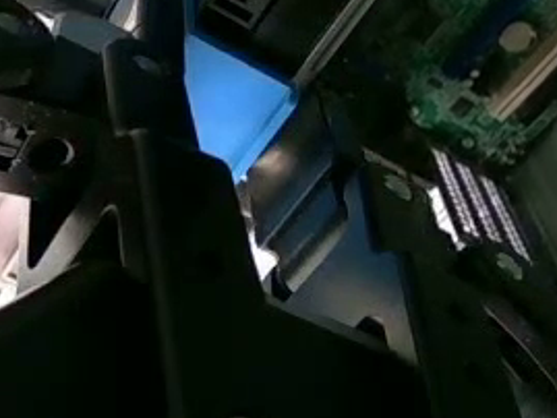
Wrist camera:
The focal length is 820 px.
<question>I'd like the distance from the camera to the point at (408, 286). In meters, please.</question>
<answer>Approximately 0.10 m</answer>
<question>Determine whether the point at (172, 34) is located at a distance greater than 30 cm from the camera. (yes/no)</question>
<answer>No</answer>
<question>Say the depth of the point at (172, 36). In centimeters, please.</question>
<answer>Approximately 12 cm</answer>
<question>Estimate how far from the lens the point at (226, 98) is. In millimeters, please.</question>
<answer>Approximately 148 mm</answer>
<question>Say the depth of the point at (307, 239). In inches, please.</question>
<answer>Approximately 5 in</answer>
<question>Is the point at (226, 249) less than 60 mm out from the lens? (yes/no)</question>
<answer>No</answer>
